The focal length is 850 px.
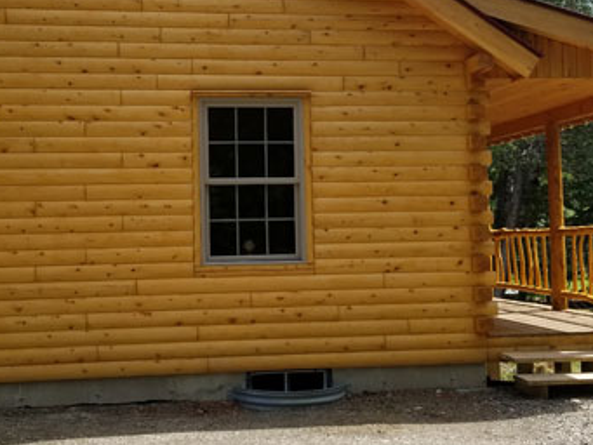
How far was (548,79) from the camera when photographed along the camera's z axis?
8.75 meters

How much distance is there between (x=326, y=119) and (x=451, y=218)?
5.18 feet

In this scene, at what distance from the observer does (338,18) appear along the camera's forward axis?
8.24 m

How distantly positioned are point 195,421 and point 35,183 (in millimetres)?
2582

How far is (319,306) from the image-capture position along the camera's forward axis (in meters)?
8.15

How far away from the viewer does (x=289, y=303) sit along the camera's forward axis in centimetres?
809

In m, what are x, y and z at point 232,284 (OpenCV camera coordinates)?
(-0.61, 0.58, 7.96)

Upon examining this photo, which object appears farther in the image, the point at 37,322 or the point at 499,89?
the point at 499,89

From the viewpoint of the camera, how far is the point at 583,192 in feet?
91.2

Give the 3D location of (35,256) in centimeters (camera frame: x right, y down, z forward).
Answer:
(-238, 31, 758)

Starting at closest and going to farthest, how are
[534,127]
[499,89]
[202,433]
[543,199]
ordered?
[202,433] < [499,89] < [534,127] < [543,199]

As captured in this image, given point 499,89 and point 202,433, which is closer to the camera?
point 202,433

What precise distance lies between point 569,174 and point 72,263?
2156 cm

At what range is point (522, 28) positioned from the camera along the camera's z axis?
8451mm

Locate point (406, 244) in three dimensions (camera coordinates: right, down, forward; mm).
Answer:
(1058, 209, 8320)

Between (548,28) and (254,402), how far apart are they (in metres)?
4.54

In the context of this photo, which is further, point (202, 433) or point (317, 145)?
point (317, 145)

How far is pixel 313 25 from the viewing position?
26.8 feet

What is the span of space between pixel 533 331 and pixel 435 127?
2.33 meters

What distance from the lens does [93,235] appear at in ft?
25.2

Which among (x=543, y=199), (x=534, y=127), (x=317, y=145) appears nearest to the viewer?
(x=317, y=145)

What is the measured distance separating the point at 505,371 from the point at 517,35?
3.89 m

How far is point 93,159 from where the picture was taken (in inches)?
303
